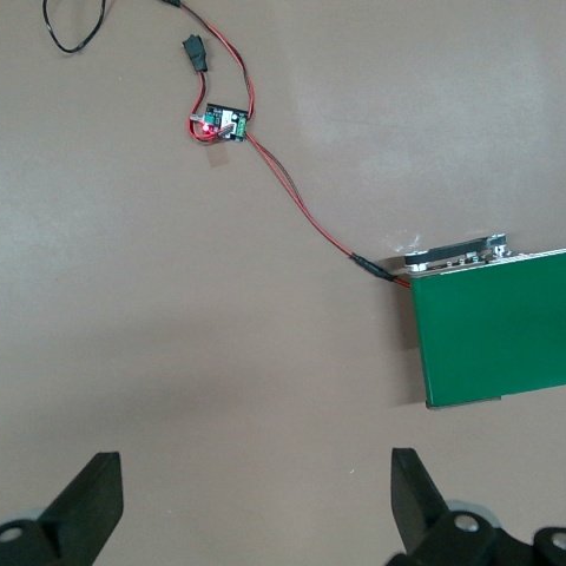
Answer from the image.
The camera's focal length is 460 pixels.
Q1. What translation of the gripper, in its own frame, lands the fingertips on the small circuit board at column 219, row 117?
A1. 0.069 metres left; 0.227 metres up; 0.382 metres forward

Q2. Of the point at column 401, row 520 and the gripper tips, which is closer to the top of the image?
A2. the gripper tips

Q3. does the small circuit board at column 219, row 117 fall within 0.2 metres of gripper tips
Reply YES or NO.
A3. NO

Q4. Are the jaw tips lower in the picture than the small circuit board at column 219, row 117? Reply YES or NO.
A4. YES

